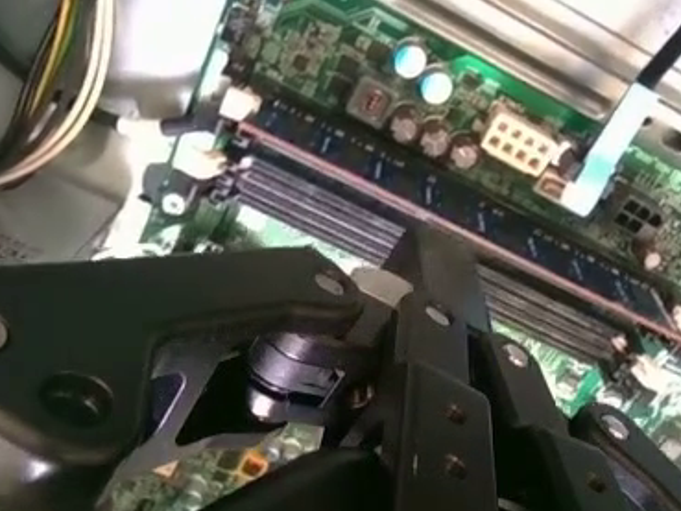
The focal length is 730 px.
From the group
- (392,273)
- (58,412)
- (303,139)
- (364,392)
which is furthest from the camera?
(303,139)

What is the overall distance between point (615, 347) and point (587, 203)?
0.06 meters

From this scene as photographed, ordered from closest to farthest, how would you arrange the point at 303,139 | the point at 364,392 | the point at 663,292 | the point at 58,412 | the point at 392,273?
the point at 58,412
the point at 364,392
the point at 392,273
the point at 303,139
the point at 663,292

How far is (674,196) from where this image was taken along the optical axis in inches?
8.15

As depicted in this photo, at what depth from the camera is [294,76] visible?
8.02 inches

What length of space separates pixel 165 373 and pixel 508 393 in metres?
0.05

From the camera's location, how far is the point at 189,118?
0.669 feet

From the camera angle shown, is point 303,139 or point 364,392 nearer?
point 364,392

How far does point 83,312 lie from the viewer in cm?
8.2

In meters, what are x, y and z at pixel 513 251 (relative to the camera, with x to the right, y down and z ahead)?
(0.046, -0.001, 0.192)

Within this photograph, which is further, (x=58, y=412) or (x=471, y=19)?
(x=471, y=19)

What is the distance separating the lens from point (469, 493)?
76 millimetres

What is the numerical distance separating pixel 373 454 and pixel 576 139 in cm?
13.9

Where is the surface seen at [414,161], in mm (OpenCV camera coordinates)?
(21, -26, 203)

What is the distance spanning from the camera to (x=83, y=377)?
0.242 ft

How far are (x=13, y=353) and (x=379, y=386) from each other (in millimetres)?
48

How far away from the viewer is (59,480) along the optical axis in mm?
66

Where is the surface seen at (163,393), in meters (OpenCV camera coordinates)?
(-0.022, 0.017, 0.093)

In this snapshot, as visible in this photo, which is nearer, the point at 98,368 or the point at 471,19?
the point at 98,368

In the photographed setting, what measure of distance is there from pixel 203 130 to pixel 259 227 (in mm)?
41

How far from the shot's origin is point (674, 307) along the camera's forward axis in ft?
0.67

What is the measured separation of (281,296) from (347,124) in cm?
11.1

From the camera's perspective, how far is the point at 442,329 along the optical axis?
115 millimetres
